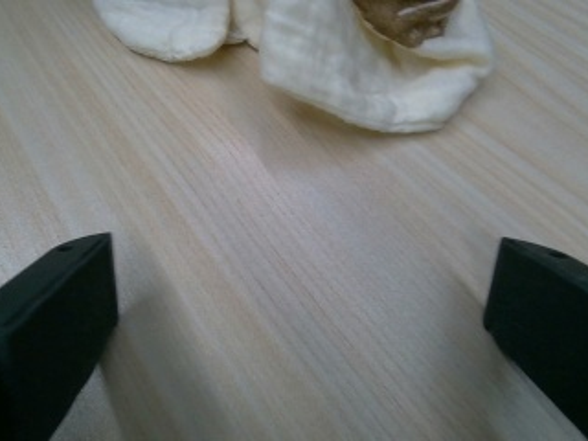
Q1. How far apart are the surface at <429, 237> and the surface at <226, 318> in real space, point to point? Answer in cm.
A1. ~5.8cm

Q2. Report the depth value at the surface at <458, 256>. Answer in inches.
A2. ~4.3in

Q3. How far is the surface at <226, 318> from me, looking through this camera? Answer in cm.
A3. ~9.7cm

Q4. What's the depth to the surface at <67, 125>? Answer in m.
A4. ~0.121m

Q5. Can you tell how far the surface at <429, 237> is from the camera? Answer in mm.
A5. ~111mm

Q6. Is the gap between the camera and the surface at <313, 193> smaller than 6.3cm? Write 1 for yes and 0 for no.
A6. 0

